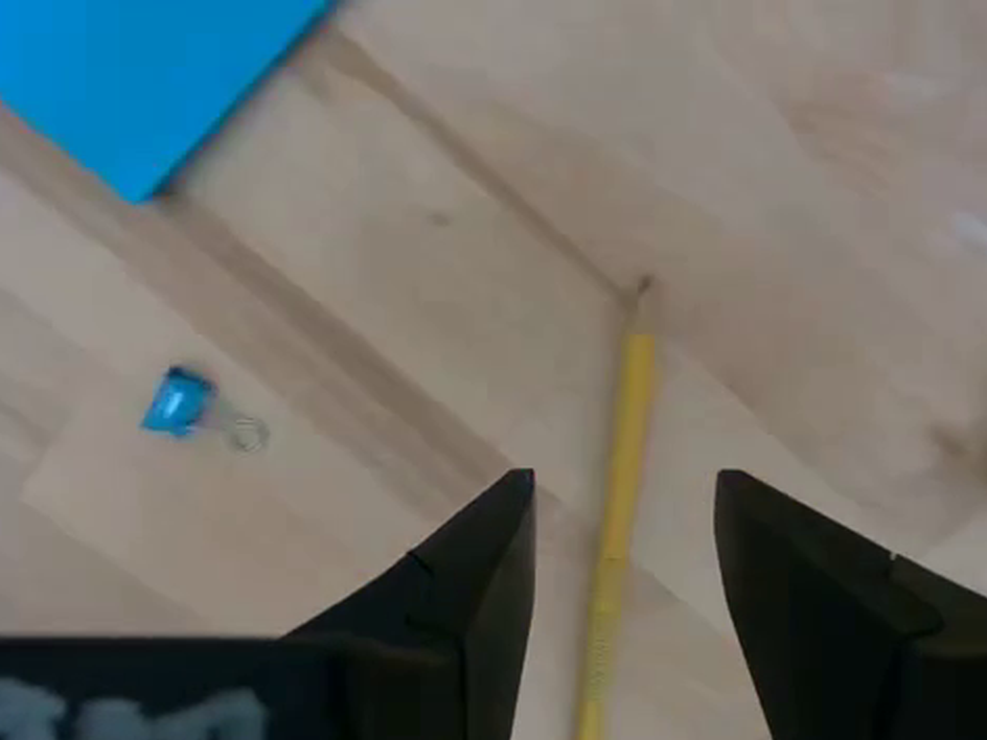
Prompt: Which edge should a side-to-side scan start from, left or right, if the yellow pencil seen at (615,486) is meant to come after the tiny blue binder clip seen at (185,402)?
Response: Left.

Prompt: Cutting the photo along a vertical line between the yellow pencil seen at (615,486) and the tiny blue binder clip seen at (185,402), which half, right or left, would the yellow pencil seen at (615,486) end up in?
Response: Right.

